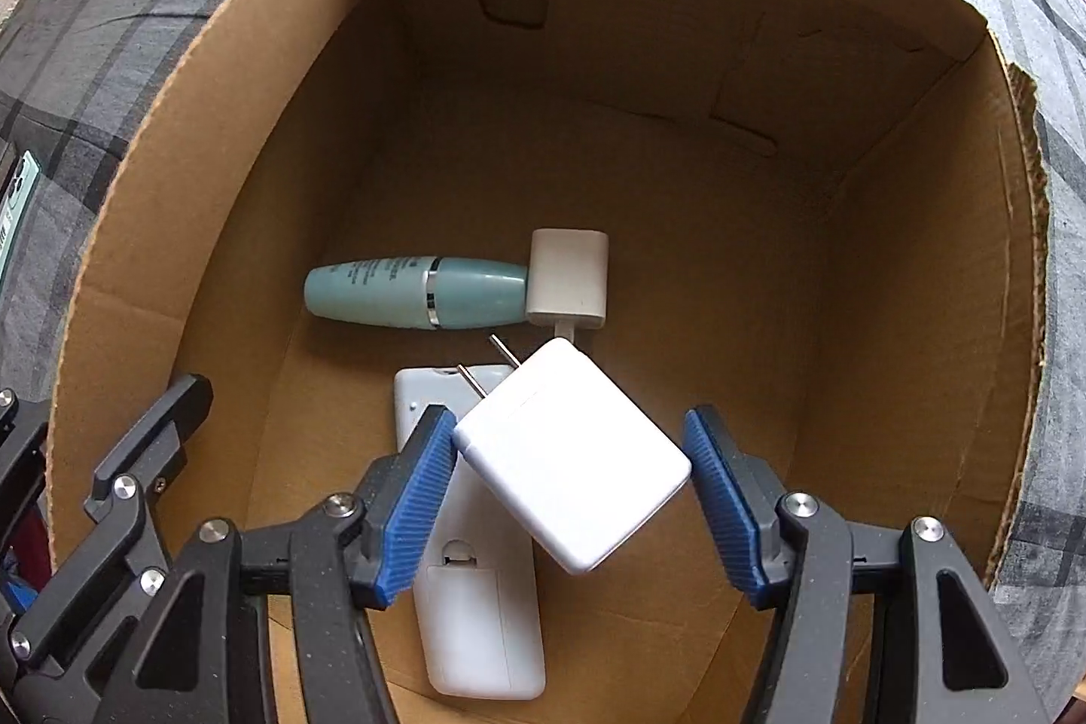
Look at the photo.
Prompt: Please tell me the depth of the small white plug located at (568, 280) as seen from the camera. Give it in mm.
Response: Roughly 151 mm.

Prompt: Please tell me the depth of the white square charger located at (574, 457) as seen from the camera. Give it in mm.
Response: Roughly 107 mm.

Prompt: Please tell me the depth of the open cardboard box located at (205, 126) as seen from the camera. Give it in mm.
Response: Roughly 92 mm.

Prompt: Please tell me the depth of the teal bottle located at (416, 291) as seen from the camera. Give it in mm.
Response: Roughly 152 mm.

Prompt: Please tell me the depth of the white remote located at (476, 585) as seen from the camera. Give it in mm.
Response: Roughly 134 mm.

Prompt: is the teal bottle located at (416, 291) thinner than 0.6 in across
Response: No.

